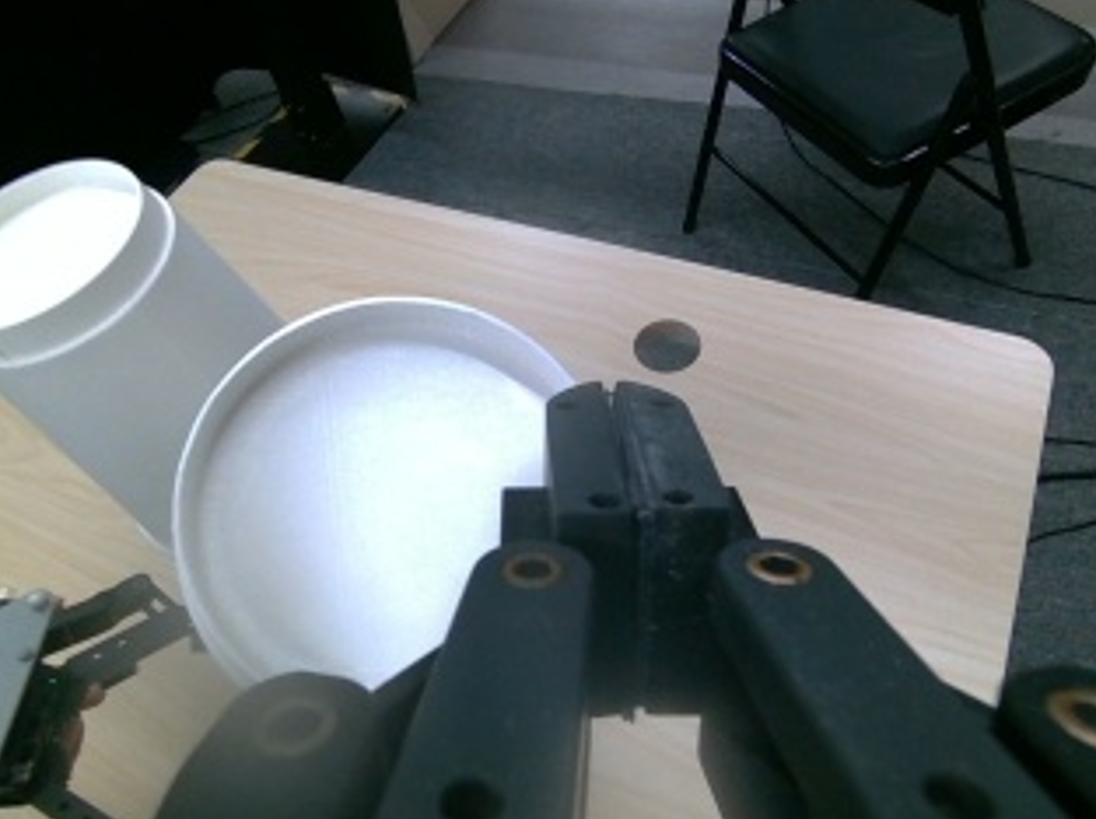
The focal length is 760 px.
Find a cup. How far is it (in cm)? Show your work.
Position in the image: (85, 302)
Edge pixels: (30, 418), (197, 239)
Size in the image = √((197 - 30)² + (418 - 239)²) = 245 px
Real size ≈ 6.8 cm
Distance = focal length · real size / size in the image = 760 · 6.8 / 245 = 21.1 cm
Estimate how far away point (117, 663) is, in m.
0.322
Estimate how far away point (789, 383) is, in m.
0.536
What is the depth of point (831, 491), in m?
0.486
